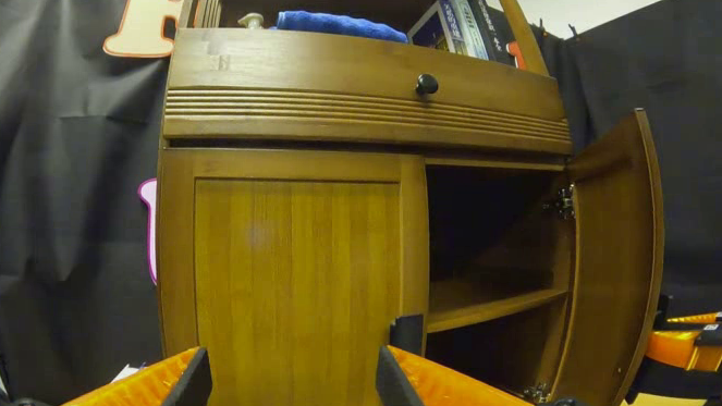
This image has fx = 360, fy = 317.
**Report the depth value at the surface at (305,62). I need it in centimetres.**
about 34.7 centimetres

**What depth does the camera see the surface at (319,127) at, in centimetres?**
about 33.5 centimetres

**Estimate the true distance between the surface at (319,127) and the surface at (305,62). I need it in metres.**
about 0.091 metres

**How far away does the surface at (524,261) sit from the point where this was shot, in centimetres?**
about 58.7 centimetres

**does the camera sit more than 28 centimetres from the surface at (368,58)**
yep

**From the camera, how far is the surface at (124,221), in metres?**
about 0.622 metres

